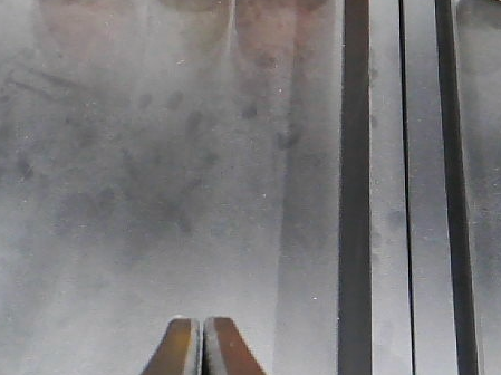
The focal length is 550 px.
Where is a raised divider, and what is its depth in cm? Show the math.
Location: (387, 193)
Edge pixels: (370, 236), (406, 234)
Span in the image = √((406 − 370)² + (236 − 234)²) = 36 px
Real span ≈ 2.2 cm
Depth = focal length × real span / span in the image = 550 × 2.2 / 36 = 33.6 cm
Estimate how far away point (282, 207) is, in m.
0.431
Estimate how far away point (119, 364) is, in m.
0.379
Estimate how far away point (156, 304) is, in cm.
39.6
